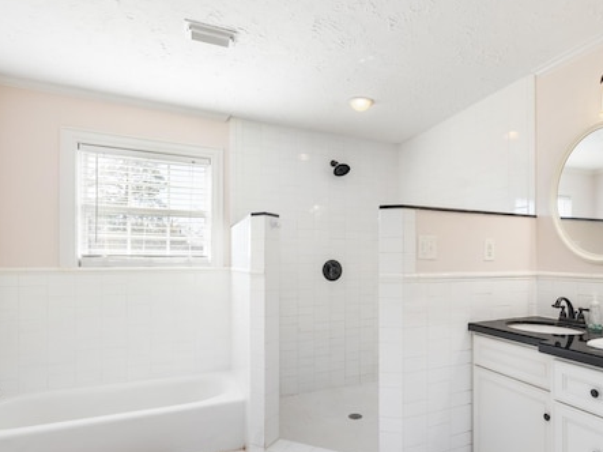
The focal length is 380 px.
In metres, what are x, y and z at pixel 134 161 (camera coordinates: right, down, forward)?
(-1.29, -0.50, 3.29)

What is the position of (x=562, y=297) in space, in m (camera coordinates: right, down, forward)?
(1.51, 0.41, 2.00)

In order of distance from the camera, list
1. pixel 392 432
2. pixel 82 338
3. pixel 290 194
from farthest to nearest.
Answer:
pixel 290 194 → pixel 82 338 → pixel 392 432

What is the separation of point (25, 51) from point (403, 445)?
3130 mm

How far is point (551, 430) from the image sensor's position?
150 centimetres

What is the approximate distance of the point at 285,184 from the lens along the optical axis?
3569mm

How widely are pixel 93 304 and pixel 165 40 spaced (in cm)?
194

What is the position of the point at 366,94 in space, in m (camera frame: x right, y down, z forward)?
(0.50, -0.96, 2.84)

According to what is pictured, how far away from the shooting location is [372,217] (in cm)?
380

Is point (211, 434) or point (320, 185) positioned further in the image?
point (320, 185)

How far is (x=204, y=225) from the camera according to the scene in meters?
3.40

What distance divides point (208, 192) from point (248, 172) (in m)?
0.38

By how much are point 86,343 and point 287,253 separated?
1647 millimetres

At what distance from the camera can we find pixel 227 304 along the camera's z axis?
11.0ft

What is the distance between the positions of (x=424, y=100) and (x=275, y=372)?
223 cm

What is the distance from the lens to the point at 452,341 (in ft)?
6.53

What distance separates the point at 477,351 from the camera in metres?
1.99

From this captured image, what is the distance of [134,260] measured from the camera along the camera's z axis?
3.19m

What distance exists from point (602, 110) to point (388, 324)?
1.61 meters

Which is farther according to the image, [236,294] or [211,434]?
[236,294]

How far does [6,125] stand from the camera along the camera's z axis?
3009 millimetres

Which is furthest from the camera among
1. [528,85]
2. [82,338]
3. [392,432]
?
[82,338]

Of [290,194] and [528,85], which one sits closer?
[528,85]
